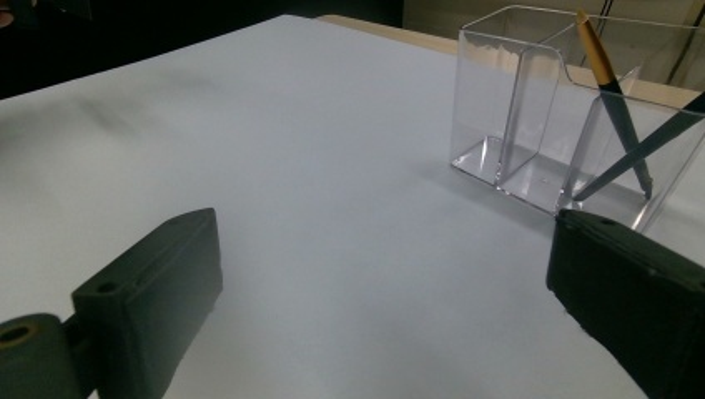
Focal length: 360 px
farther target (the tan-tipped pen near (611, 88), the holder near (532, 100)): the holder
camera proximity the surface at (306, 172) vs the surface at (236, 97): the surface at (306, 172)
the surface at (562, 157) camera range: 19.9 cm
